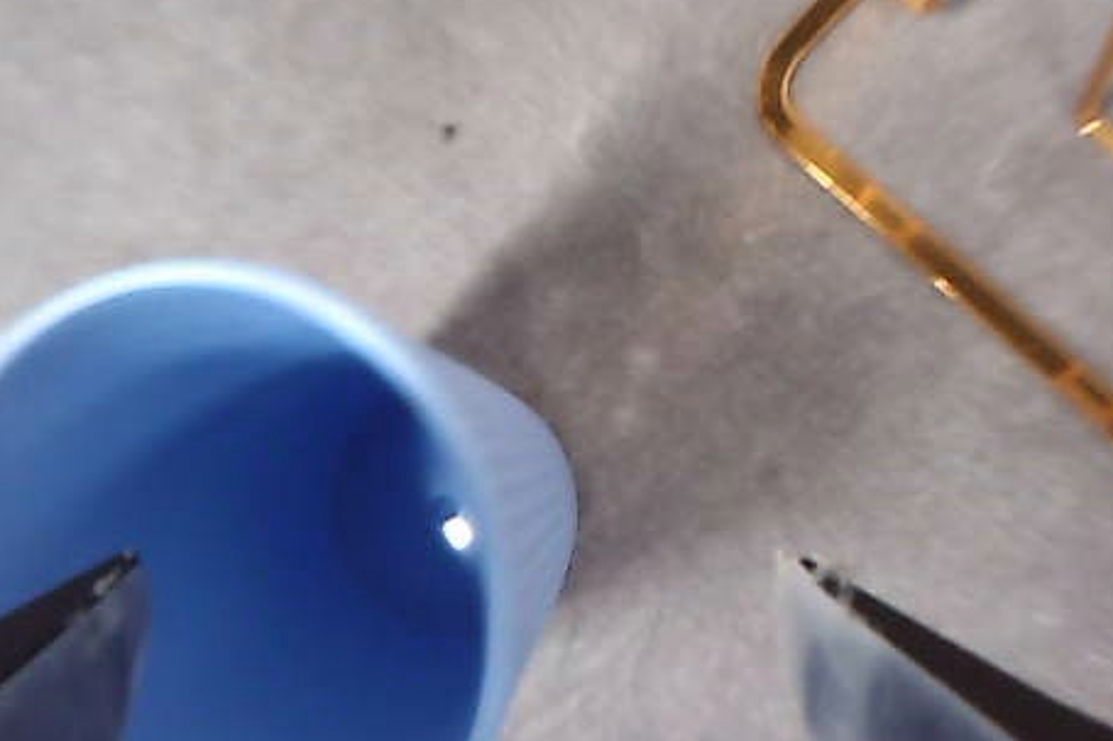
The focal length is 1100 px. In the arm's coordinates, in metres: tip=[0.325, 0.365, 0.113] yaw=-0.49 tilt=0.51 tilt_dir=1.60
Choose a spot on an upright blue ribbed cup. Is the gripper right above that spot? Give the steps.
Upright blue ribbed cup: at (221, 595)
Where the gripper would land: (502, 575)
Error right in the picture: about -0.061 m
Error up in the picture: about -0.010 m
Picture right, in the arm's axes = (cos(yaw), sin(yaw)) = (cos(-0.49), sin(-0.49)) = (0.882, -0.471)
Picture up, in the arm's axes = (-sin(yaw), cos(yaw)) = (0.471, 0.882)
Move = error right * picture right + error up * picture up = -0.061 * (0.882, -0.471) + (-0.010) * (0.471, 0.882) = (-0.059, 0.020) m
Target = tip + move = (0.325, 0.365) + (-0.059, 0.020) = (0.266, 0.385) m
Distance to move = sqrt((-0.059)^2 + 0.020^2) = 0.062 m
Lined up (within 0.02 m)? 0.062 >= 0.02, so no
